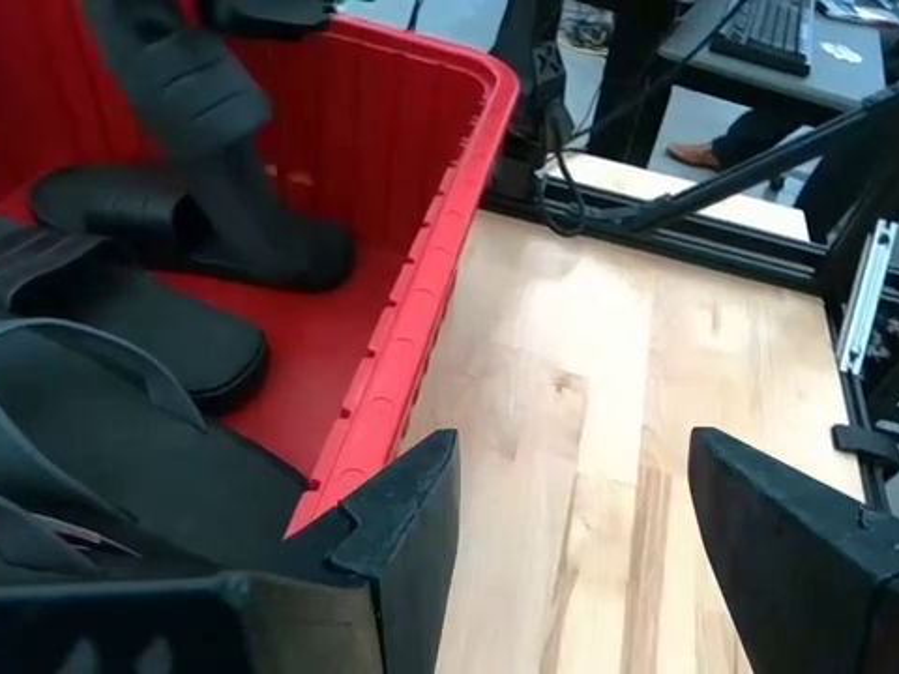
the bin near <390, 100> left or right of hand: Left
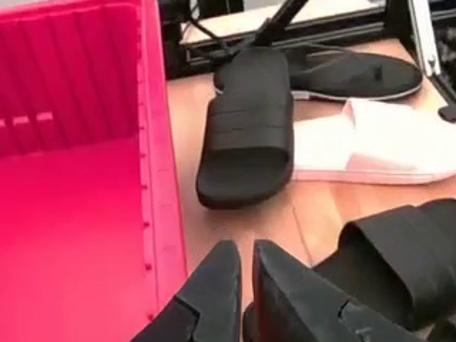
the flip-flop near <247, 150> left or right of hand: Right
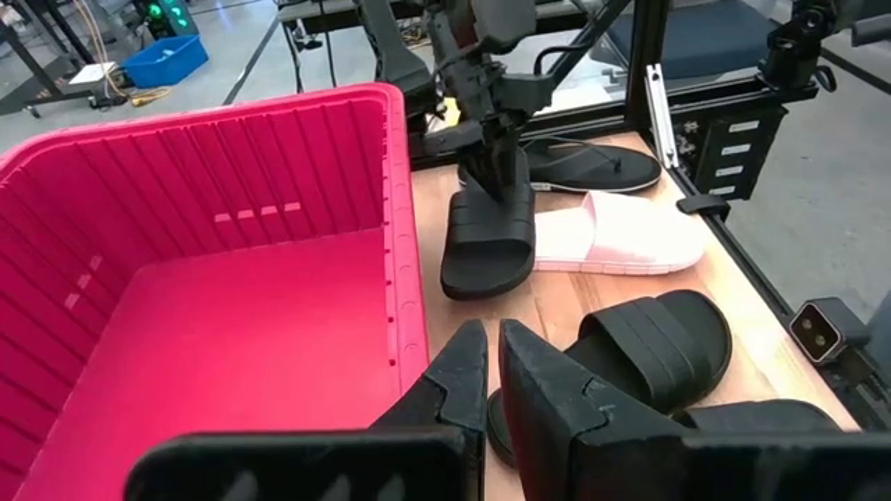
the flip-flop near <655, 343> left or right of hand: Right
